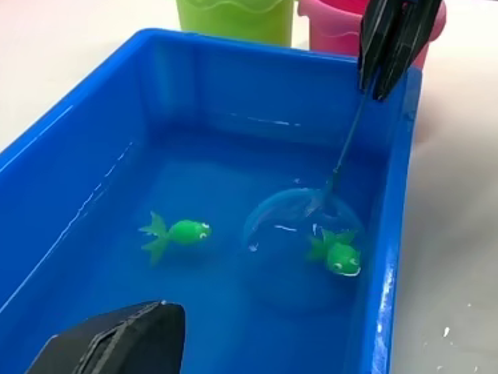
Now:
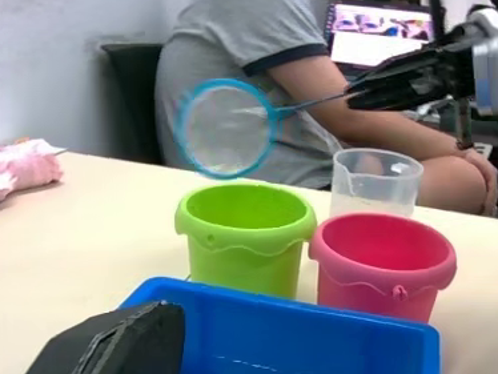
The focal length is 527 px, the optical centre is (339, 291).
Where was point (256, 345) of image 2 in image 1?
[249, 94]
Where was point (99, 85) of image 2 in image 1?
out of view
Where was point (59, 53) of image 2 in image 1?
out of view
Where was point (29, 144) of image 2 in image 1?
out of view
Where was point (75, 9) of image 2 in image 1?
out of view
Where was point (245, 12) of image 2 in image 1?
out of view
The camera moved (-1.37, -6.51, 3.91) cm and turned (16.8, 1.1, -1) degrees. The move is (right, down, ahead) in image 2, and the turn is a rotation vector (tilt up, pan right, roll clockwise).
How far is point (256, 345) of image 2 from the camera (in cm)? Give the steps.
In image 1: (249, 94)
Lens distortion: small
Without the rotation = (249, 94) rotated by (-16.8, -1.1, 1) degrees = (246, 255)
Parallax in y = 255 - 345 = -90 px
Pixels from centre = 255 - 291 = -36 px
Depth = (focal length * move down - pixels from centre * move ahead) / parallax = (527 * (-6.51) - (-36) * 3.91) / (-90) = (-3430.77 - (-140.76)) / (-90) = -3290.01 / (-90) = 36.6 cm
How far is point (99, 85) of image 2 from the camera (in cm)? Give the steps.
In image 1: out of view, so can't triangulate
Depth by eye ~ 91.8 cm
